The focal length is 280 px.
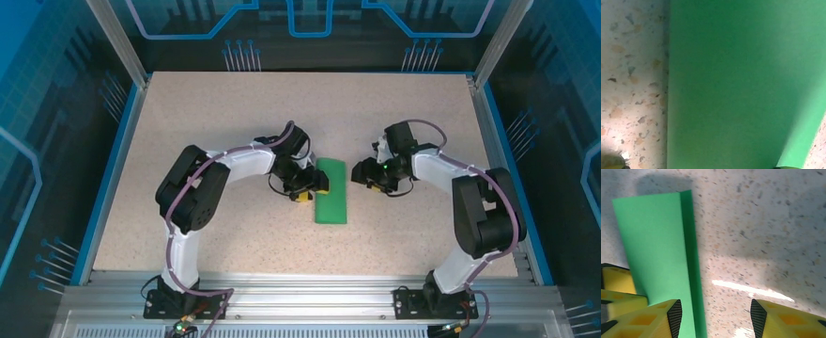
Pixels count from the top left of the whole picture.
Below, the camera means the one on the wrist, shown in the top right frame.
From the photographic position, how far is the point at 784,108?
0.08 meters

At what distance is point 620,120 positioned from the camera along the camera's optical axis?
0.263 feet

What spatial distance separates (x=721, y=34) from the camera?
6.4 centimetres

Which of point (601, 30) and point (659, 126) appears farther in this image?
point (659, 126)

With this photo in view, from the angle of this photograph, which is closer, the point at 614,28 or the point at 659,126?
the point at 614,28

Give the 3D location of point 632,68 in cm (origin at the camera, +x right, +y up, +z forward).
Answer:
(-2.2, 0.4, 7.4)

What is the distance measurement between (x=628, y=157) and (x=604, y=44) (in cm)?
4.2

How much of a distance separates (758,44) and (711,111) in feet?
0.08

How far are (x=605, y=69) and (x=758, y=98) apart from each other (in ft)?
0.14

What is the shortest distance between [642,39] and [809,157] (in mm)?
184

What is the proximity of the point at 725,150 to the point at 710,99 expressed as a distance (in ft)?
0.06

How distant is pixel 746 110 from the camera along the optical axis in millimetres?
76

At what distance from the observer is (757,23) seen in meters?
0.06

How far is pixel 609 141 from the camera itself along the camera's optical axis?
8.1cm

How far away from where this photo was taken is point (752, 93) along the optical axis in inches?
2.88

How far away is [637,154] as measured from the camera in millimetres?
92

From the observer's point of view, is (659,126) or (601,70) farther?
(659,126)

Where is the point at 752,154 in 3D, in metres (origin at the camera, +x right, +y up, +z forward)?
(0.012, -0.022, 0.088)

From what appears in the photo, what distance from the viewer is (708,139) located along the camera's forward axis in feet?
0.27

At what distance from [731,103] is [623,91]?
1.19 inches

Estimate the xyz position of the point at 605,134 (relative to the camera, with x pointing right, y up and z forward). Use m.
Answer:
(-0.032, -0.015, 0.079)
